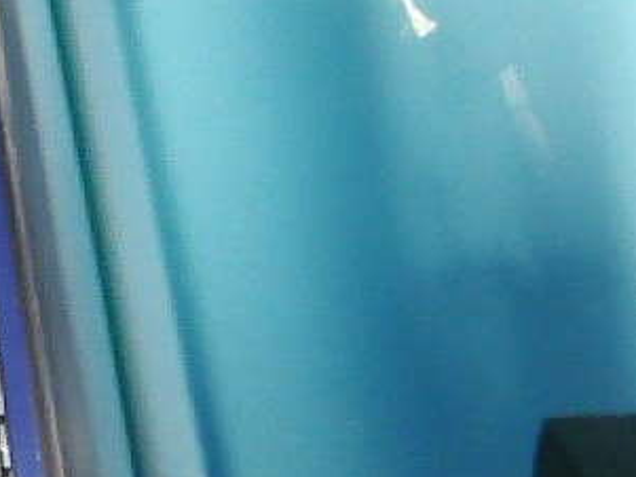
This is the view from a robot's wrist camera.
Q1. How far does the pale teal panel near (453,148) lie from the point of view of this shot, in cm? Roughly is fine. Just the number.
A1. 22

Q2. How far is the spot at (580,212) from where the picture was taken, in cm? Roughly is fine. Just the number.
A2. 23

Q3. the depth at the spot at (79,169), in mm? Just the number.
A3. 143

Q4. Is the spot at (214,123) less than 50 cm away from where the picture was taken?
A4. Yep.

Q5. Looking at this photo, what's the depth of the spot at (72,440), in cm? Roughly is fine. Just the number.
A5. 14

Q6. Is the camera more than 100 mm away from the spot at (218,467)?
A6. Yep.

